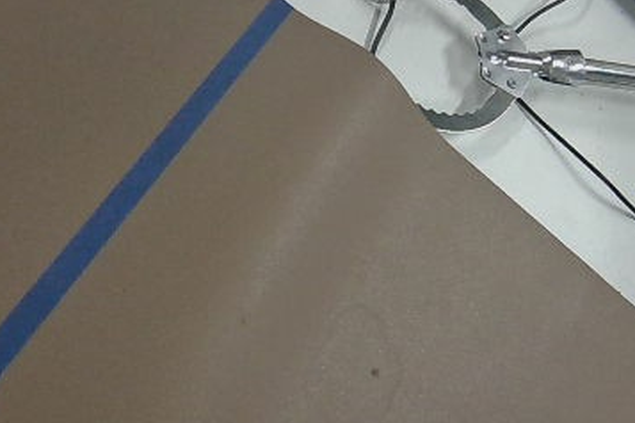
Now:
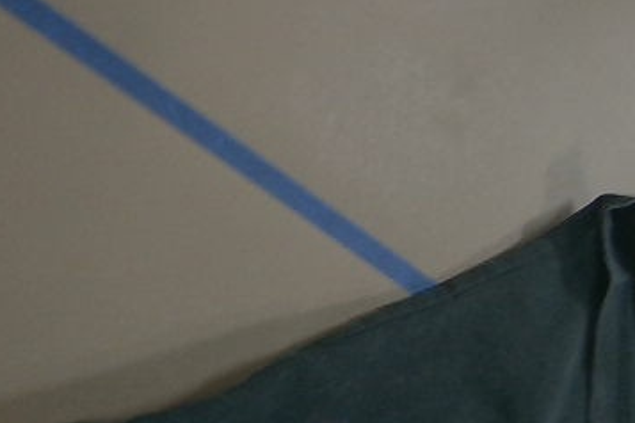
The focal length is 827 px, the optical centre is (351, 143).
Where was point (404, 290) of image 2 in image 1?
out of view
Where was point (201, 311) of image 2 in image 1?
out of view
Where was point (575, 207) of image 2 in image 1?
out of view
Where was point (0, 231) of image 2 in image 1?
out of view
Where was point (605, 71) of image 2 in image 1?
out of view
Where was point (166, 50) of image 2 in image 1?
out of view
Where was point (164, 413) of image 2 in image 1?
out of view
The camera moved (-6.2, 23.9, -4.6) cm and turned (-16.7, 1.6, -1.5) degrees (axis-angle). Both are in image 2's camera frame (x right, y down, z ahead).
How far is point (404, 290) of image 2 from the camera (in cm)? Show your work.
In image 1: out of view, so can't triangulate
Depth by eye ~ 32.8 cm
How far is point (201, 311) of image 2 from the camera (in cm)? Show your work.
In image 1: out of view, so can't triangulate
Depth by eye ~ 28.3 cm
